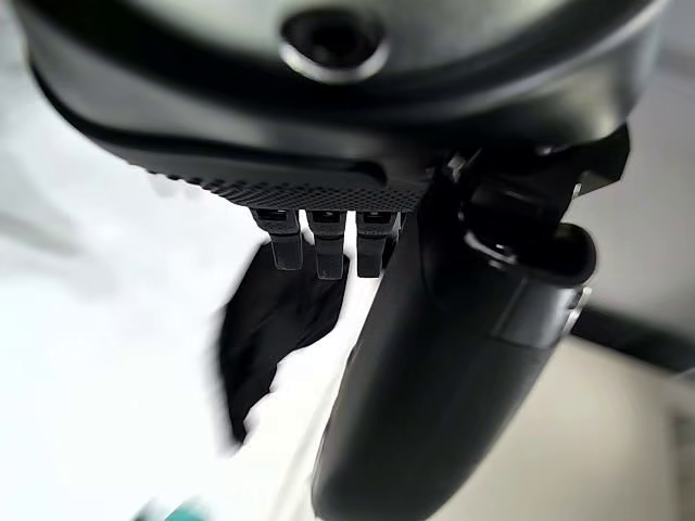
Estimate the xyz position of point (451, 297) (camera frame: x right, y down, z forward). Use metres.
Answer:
(0.017, 0.005, 0.062)

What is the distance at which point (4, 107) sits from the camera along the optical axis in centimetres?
17.4

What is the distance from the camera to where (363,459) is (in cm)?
8.8

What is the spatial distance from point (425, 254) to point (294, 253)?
0.122 metres

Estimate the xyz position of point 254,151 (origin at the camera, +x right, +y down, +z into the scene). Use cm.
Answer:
(-2.0, -2.3, 6.1)

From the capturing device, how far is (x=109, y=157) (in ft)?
0.641

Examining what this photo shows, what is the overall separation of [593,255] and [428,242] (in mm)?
31

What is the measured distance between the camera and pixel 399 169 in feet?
0.217

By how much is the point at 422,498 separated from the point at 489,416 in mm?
38

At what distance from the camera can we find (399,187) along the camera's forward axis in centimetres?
7.7

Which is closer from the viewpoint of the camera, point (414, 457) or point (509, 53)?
point (509, 53)

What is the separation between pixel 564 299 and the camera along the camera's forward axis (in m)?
0.059

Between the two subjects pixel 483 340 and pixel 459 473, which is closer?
pixel 483 340

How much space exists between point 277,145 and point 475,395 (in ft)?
0.208

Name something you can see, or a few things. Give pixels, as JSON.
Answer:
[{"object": "black garment", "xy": [272, 325]}]

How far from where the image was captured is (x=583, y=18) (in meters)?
0.037

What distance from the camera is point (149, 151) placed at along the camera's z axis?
60 millimetres

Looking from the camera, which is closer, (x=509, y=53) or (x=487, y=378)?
(x=509, y=53)
